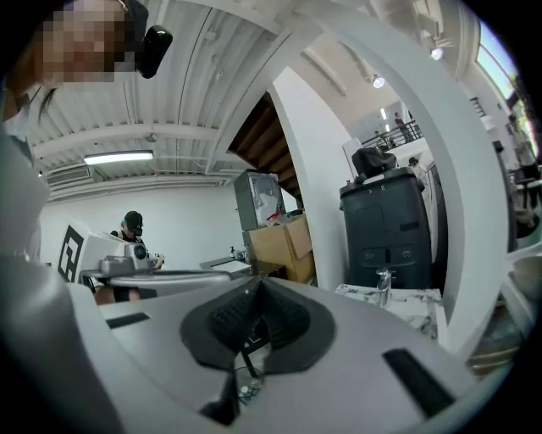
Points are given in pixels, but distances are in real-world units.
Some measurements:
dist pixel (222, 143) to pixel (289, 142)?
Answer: 1.40 m
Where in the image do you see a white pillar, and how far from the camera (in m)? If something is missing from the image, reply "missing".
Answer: (318, 186), 0.98 m
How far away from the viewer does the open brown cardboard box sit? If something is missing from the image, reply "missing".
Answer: 0.90 m
